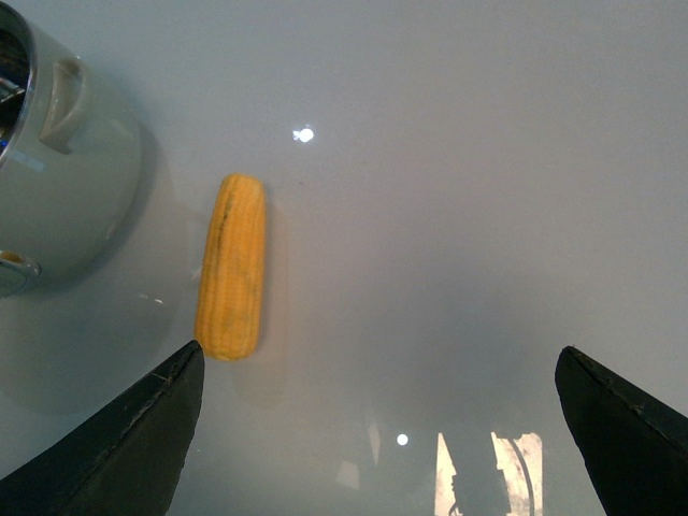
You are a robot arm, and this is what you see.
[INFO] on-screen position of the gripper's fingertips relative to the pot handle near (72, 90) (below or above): below
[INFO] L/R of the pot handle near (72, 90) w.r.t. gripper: left
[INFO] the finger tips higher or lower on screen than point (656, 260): lower
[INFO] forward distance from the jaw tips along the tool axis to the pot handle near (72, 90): 27.3 cm
